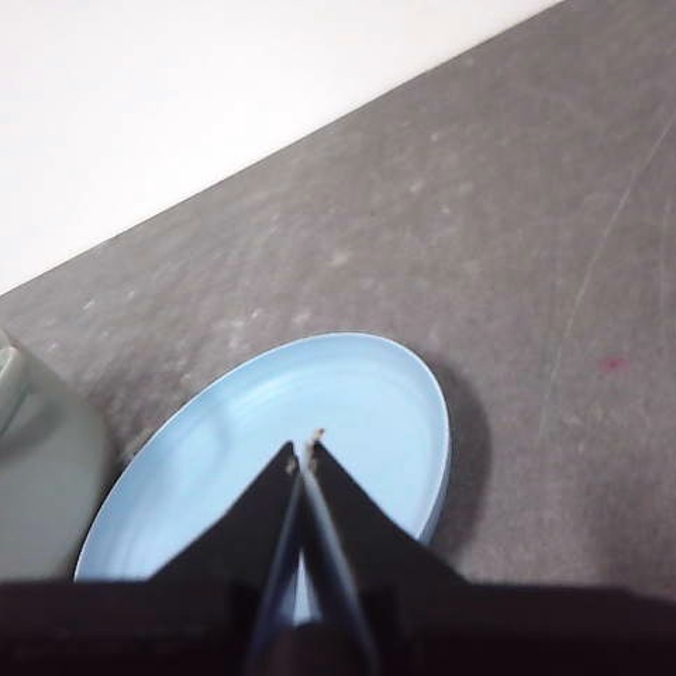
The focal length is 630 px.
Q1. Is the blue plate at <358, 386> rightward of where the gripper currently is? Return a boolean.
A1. True

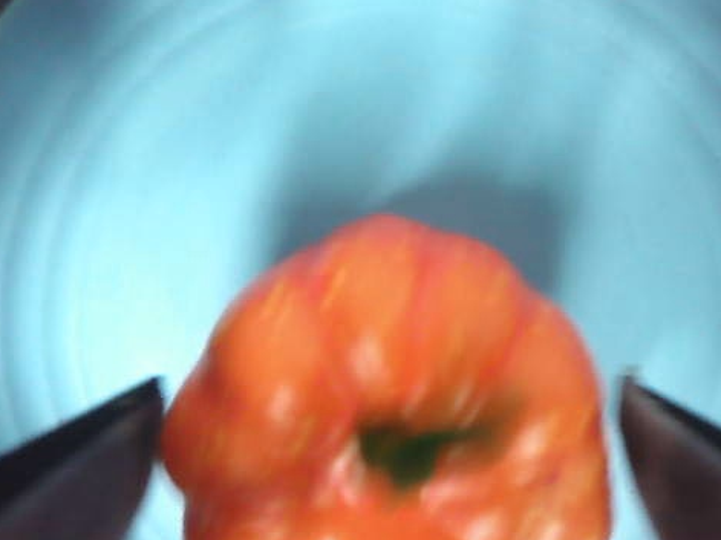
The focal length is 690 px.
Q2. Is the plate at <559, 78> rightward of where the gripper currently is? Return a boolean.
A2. True

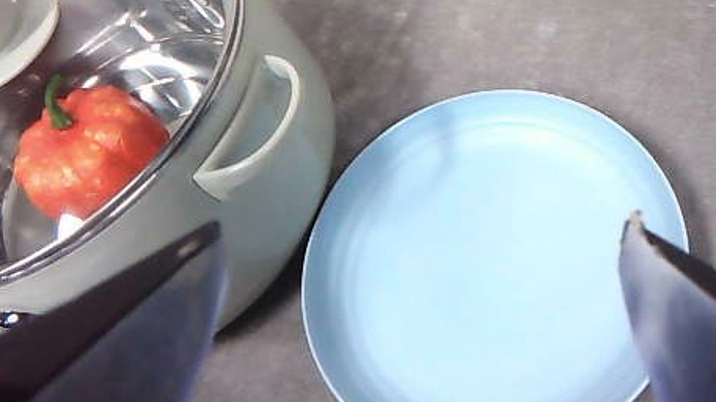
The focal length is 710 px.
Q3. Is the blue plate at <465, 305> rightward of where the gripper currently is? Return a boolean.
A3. True

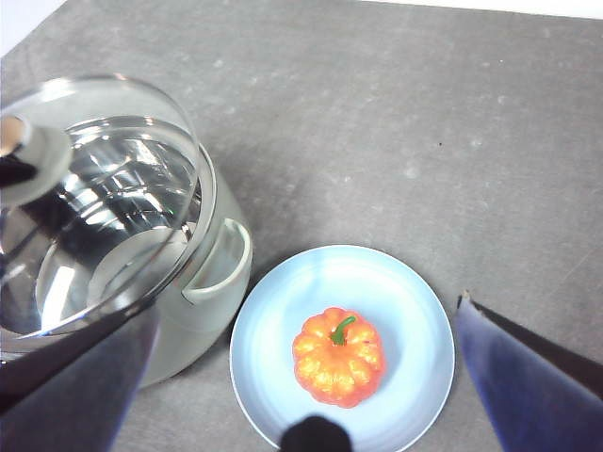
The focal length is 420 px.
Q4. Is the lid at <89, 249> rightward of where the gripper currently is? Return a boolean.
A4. False

